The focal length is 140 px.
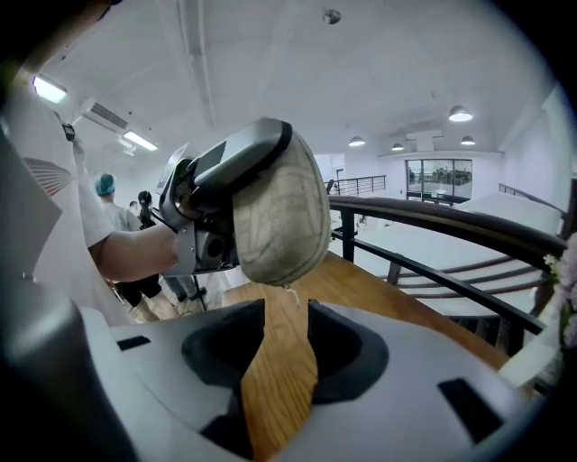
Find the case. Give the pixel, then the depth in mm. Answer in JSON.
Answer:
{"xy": [283, 212], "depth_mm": 90}

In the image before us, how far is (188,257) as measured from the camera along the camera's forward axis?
0.125 m

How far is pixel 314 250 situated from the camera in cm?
9.1

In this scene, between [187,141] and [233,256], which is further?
[187,141]

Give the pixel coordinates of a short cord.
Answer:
(289, 293)

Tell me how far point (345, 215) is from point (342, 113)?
4497mm

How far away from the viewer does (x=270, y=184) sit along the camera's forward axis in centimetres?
9.7

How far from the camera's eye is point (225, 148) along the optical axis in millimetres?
96

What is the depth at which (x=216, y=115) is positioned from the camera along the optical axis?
2658mm

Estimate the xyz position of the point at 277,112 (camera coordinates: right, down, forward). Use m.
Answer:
(-0.275, -3.316, 3.006)

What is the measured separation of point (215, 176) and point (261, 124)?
56 millimetres

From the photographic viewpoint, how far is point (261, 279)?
0.331ft

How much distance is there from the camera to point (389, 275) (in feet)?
6.125

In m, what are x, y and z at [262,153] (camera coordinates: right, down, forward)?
(-0.018, -0.059, 0.092)

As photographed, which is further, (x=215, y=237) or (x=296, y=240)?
(x=215, y=237)

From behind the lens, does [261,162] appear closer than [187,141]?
Yes

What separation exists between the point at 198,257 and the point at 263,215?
8.8cm

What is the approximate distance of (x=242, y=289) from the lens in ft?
1.933

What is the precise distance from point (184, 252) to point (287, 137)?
0.486ft
